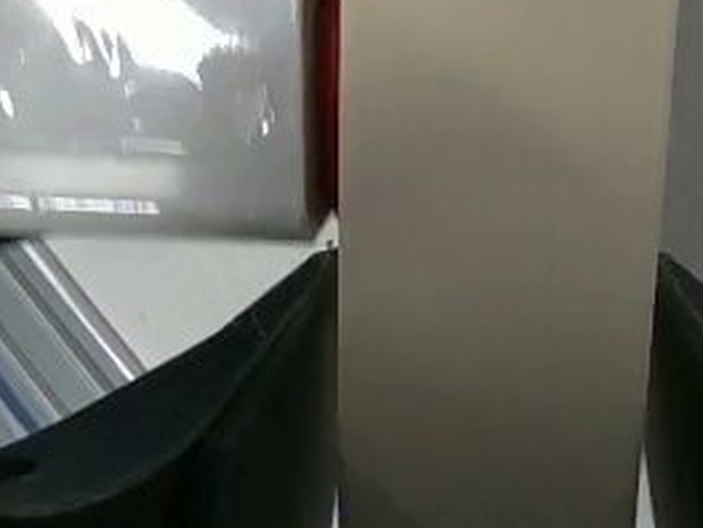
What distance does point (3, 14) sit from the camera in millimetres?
96

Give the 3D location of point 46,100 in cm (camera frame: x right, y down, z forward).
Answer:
(-2.7, -1.5, 9.9)

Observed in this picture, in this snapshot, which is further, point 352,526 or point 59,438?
point 352,526

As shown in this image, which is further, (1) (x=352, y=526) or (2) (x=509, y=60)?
(1) (x=352, y=526)

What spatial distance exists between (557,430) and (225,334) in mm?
36

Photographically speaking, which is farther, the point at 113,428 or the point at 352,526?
the point at 352,526

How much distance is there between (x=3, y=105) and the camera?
3.91 inches

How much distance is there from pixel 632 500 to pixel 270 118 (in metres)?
0.05

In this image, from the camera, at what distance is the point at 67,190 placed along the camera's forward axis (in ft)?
0.33

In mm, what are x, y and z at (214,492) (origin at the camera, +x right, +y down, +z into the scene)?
(-10, 17, 83)

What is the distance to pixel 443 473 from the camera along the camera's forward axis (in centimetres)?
10.8

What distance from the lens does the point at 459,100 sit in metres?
0.09

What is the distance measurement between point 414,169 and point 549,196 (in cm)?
1.3

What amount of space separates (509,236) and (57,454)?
4.2 cm

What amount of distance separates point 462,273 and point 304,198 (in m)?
0.02

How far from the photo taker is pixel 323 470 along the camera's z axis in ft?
0.42

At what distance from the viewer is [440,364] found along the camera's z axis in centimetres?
10.3

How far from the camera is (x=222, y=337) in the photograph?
0.369 ft

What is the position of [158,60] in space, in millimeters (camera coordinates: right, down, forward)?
(-17, -18, 95)

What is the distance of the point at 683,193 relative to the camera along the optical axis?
6.26 inches
